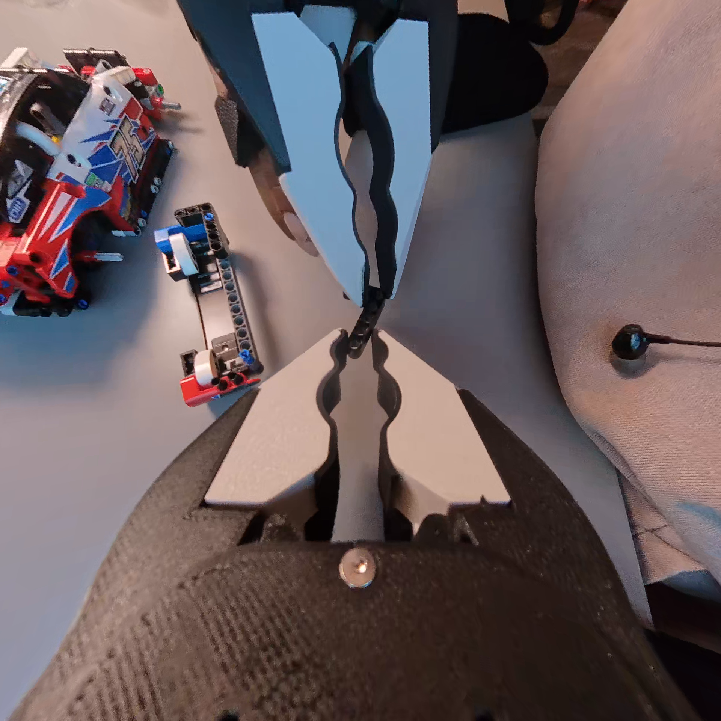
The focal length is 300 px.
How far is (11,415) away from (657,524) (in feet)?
1.15

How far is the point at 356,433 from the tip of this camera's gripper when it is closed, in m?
0.06

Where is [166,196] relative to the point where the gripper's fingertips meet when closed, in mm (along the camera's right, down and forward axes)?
(-148, -111, 79)

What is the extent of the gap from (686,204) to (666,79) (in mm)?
55

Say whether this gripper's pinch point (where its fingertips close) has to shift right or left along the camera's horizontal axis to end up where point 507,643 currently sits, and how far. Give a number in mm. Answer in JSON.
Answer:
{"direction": "right", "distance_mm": 20}

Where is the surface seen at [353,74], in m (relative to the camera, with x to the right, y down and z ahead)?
(-0.003, -0.112, 0.119)

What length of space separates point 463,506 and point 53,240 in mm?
232

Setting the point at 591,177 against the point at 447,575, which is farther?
the point at 591,177

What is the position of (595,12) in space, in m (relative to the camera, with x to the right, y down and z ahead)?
(0.906, -1.339, 1.165)

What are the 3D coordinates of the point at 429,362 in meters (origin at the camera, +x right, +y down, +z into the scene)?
(0.043, 0.001, 0.186)

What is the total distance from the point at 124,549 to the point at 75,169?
234 mm

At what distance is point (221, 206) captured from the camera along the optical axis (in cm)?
22.8

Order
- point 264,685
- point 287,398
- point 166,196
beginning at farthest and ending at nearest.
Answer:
point 166,196 > point 287,398 > point 264,685

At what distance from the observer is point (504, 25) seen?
271 mm

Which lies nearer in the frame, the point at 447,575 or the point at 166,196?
the point at 447,575

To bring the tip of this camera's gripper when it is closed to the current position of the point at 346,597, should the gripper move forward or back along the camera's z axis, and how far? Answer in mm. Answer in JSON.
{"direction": "back", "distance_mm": 106}

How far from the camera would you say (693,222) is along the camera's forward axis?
0.359 feet

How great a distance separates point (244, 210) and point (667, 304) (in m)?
0.25

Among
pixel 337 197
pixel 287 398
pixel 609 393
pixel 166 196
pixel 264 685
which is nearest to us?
pixel 264 685

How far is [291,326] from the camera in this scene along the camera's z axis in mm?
194

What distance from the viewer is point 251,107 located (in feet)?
0.32

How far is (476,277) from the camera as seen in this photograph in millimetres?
207

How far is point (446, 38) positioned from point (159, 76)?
310 millimetres

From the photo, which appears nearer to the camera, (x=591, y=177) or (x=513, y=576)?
(x=513, y=576)

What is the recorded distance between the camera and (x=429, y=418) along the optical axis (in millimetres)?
85

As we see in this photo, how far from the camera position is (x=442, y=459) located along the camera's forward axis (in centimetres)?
7.3

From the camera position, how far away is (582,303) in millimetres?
150
